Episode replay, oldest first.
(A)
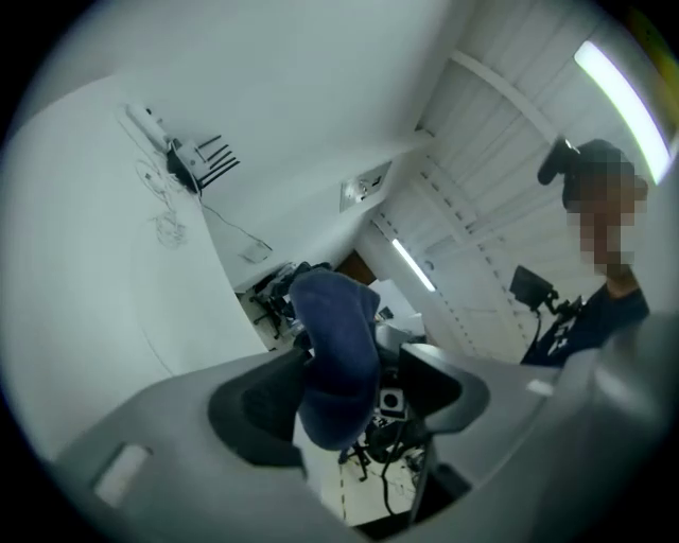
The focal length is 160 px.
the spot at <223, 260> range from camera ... 3.4 feet
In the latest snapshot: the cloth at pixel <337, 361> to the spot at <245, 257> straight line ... 4.6 feet
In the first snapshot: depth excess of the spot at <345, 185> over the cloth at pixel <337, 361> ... 3.9 feet
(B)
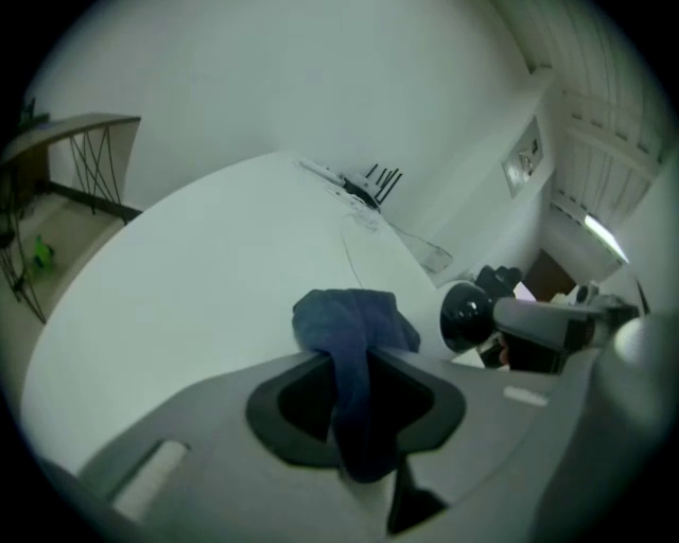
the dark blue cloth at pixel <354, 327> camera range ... 0.3 feet
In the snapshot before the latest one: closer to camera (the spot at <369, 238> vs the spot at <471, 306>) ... The spot at <471, 306>
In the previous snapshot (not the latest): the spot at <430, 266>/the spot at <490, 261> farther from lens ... The spot at <430, 266>
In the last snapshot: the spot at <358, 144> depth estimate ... 2.5 feet
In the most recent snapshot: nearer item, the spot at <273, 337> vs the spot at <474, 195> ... The spot at <273, 337>
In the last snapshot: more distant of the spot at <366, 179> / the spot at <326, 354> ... The spot at <366, 179>
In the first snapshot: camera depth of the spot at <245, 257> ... 3.9 feet
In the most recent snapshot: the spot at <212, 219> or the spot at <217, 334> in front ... The spot at <217, 334>
